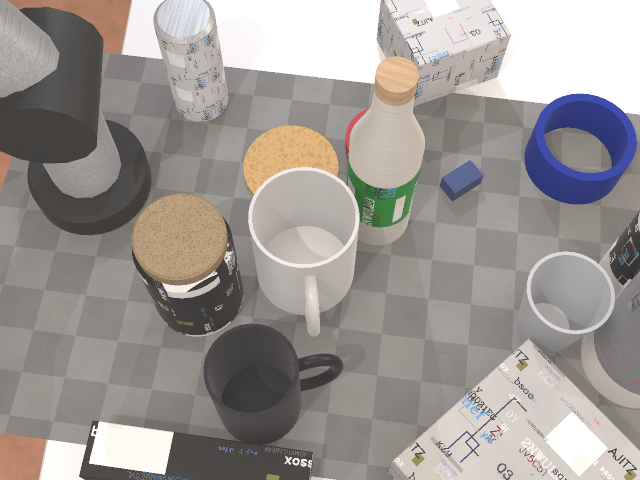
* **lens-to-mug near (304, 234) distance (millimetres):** 816
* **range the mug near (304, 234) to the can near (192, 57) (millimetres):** 187
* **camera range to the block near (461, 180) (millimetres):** 824
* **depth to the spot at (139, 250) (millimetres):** 665
